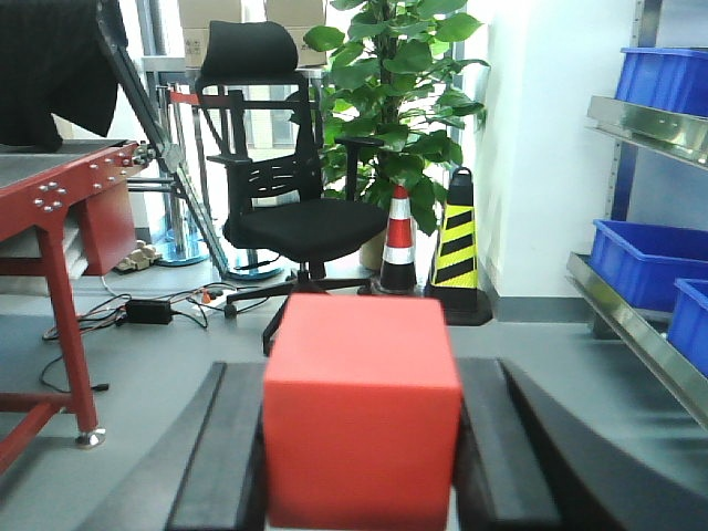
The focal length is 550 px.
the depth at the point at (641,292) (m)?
1.54
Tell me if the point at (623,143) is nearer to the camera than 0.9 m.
no
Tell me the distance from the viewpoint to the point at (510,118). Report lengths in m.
2.04
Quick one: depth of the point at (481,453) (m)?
0.08
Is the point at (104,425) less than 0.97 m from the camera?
no
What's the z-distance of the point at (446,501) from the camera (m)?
0.09
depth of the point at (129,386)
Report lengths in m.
1.82
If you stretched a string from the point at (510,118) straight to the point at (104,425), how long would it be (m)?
1.70
